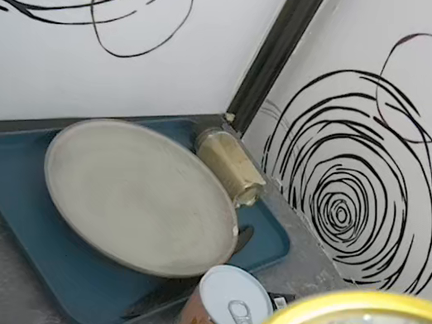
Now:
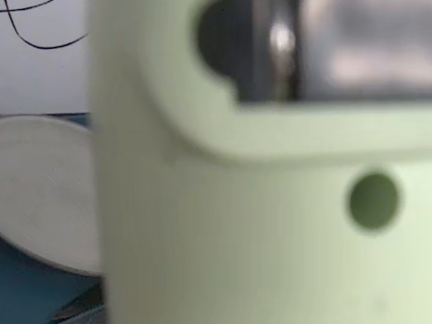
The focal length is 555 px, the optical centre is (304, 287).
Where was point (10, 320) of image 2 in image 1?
[87, 314]
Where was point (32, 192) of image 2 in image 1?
[108, 194]
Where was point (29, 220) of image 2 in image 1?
[105, 221]
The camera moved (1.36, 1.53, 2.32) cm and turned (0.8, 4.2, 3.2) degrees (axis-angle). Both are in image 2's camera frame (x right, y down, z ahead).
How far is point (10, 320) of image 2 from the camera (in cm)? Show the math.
Same point in image 1: (87, 314)
Lens distortion: small
Corrected for the turn = (87, 314) rotated by (-0.8, -4.2, -3.2) degrees = (41, 336)
Parallax in x = 41 − 10 = 31 px
Pixels from centre = 41 − 304 = -263 px
Depth = (focal length × move right − pixels from centre × move ahead) / parallax = (555 × 1.36 − (-263) × 2.32) / 31 = (754.8 − (-610.16)) / 31 = 1364.96 / 31 = 44.0 cm
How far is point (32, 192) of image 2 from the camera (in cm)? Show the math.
Same point in image 1: (108, 194)
Lens distortion: small, but non-square pixels can throw off triangulation
Depth by eye ≈ 52.9 cm
